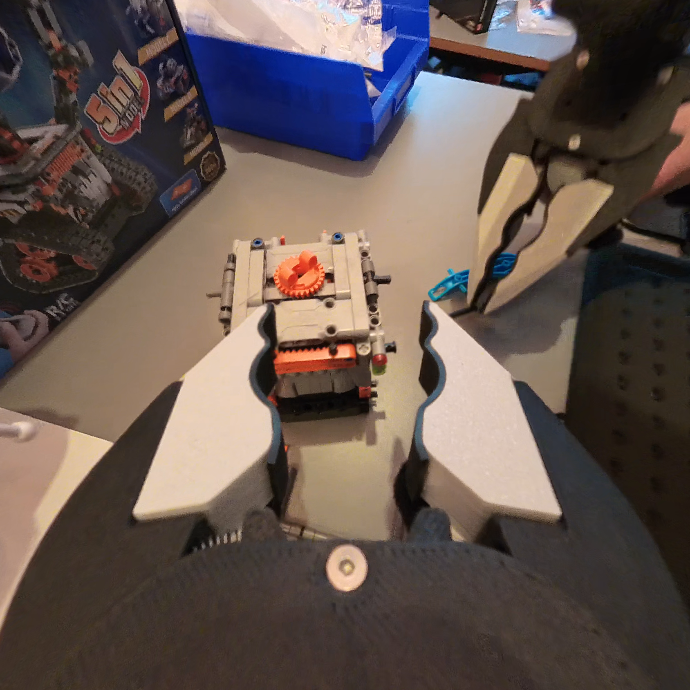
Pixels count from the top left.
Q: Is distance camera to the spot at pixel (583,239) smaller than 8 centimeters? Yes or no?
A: No.
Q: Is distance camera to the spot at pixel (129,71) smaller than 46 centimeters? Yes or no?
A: Yes.
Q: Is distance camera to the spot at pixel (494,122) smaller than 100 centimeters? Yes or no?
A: Yes.
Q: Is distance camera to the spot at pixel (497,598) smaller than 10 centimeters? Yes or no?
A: Yes.
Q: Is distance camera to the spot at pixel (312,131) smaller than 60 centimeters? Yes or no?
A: Yes.
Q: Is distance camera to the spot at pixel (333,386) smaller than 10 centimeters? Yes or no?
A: No.
